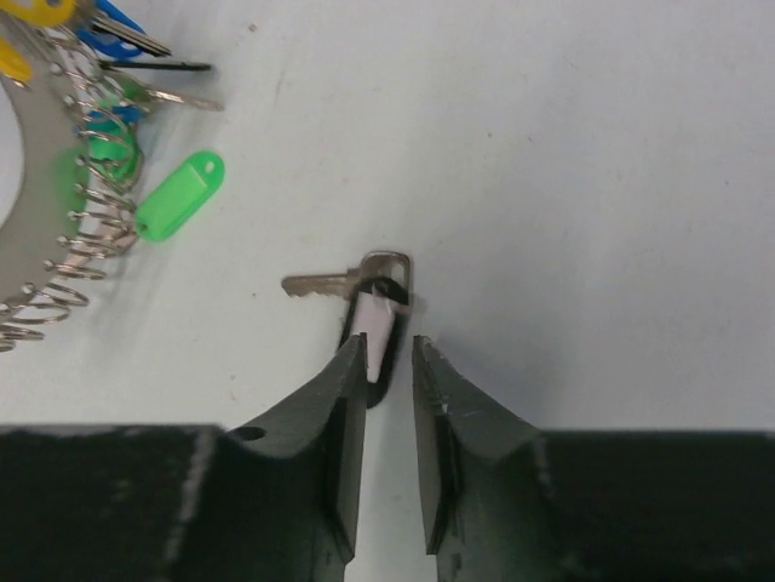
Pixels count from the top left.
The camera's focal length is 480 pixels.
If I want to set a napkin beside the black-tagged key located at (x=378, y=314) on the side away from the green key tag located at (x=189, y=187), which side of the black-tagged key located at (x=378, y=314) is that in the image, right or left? Right
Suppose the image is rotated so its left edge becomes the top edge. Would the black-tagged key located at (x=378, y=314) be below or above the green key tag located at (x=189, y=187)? Below
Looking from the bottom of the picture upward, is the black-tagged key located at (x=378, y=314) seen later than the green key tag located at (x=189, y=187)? No
